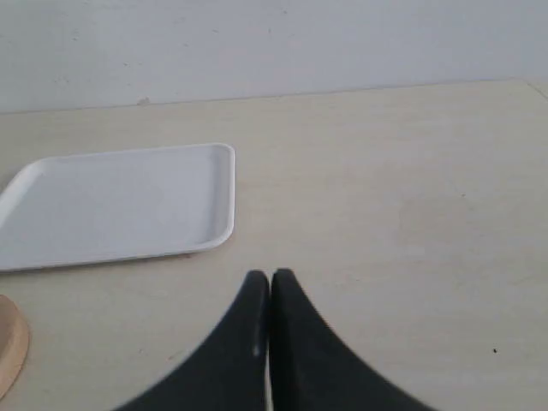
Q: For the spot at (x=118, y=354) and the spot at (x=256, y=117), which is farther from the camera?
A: The spot at (x=256, y=117)
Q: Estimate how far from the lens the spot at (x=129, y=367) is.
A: About 0.30 m
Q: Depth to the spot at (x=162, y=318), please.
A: About 0.33 m
